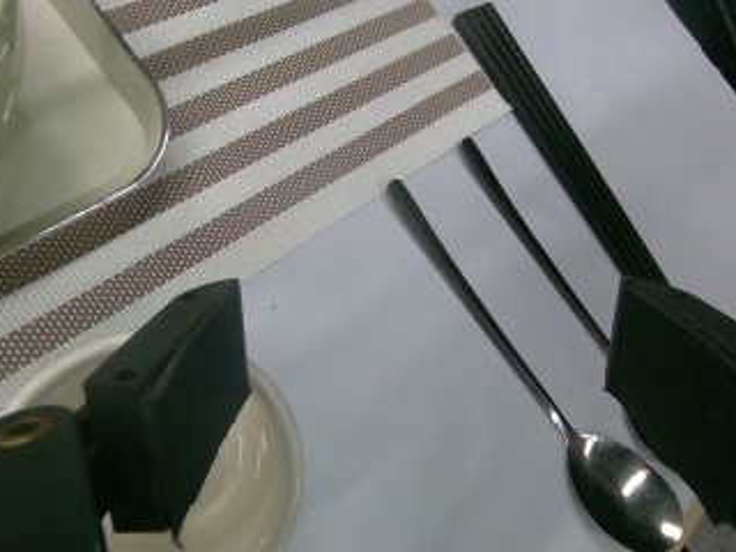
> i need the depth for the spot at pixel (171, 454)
around 66 mm
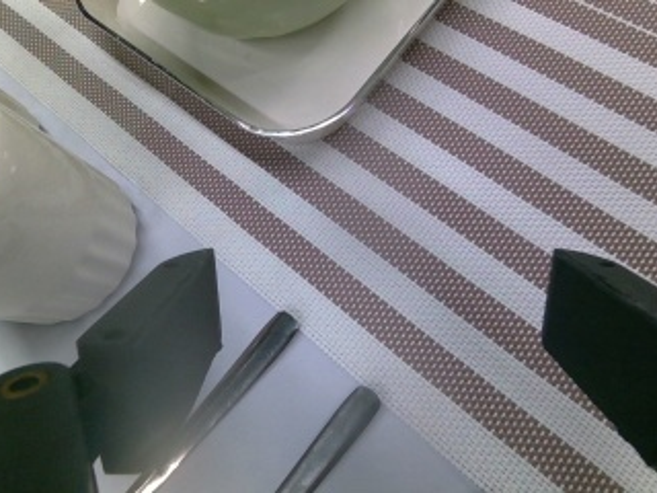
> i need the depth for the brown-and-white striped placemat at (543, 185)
around 150 mm
